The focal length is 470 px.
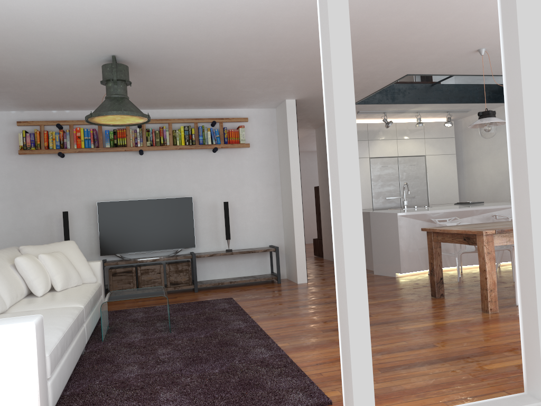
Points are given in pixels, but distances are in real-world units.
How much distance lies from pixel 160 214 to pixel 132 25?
314 cm

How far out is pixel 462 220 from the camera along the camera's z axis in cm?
663

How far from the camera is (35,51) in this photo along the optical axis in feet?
13.0

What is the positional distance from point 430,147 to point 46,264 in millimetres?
6798

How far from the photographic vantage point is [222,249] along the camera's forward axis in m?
6.66

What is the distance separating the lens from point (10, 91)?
5.12 metres

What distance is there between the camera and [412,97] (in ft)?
23.6

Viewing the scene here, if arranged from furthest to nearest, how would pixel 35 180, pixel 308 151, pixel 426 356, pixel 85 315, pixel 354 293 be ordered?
1. pixel 308 151
2. pixel 35 180
3. pixel 85 315
4. pixel 426 356
5. pixel 354 293

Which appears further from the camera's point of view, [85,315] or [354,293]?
[85,315]

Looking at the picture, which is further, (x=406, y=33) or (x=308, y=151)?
(x=308, y=151)

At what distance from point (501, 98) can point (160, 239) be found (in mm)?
5784

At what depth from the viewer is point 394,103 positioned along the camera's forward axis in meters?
7.10

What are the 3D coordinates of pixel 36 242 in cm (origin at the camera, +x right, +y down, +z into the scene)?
(-303, 51, 607)

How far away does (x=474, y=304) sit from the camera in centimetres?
450

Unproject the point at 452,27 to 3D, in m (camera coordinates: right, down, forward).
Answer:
(1.57, -1.51, 4.05)

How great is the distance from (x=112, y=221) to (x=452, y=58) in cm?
451

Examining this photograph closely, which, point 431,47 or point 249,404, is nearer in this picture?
point 249,404

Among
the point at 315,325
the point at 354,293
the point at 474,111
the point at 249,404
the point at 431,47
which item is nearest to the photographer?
the point at 354,293

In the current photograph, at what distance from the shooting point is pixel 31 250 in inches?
180

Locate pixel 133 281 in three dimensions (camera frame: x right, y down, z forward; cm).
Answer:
(-176, 101, 603)

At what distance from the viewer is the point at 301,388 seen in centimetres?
266

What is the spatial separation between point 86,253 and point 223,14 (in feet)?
13.2

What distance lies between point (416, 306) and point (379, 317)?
562mm
